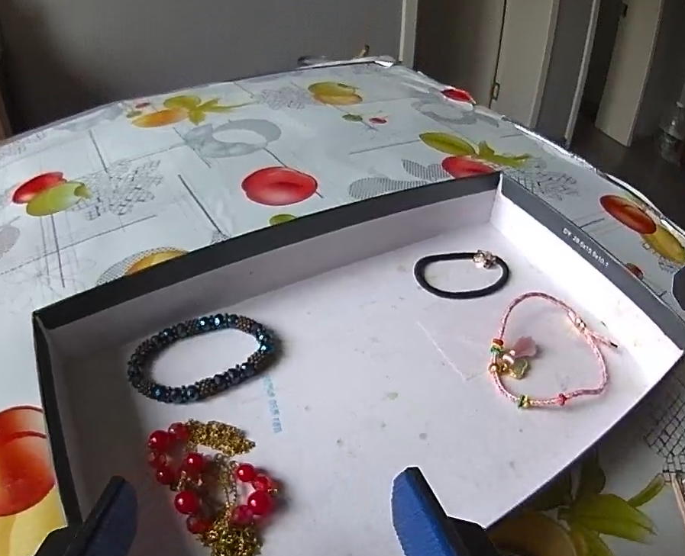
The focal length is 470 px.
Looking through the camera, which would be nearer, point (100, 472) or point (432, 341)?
point (100, 472)

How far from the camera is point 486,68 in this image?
223.5cm

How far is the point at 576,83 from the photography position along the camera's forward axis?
2207 mm

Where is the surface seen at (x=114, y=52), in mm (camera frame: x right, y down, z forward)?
(-598, -672, 1112)

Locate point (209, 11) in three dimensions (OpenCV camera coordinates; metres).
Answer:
(-0.348, -0.808, 1.197)

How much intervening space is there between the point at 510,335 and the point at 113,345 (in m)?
0.21

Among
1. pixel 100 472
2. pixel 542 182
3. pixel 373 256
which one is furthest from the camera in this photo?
pixel 542 182

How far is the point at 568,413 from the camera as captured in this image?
0.21 m

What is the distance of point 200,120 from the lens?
449 millimetres

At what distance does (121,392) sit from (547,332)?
0.23 metres

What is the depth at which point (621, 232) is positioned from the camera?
13.90 inches

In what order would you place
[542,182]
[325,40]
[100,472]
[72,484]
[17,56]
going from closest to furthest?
[72,484] → [100,472] → [542,182] → [17,56] → [325,40]

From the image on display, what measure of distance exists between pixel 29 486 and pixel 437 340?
0.686ft

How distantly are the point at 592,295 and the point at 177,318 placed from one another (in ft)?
0.80

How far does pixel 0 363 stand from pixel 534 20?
2452 mm

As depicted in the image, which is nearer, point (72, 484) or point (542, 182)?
point (72, 484)

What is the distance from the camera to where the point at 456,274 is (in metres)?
0.28

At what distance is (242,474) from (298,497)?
0.079 feet

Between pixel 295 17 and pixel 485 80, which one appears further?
pixel 485 80

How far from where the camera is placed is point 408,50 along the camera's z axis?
162.6 centimetres

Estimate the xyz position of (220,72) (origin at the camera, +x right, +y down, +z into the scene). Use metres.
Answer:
(-0.347, -0.650, 1.329)

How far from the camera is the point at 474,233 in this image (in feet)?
1.03

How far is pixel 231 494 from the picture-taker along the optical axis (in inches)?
6.41
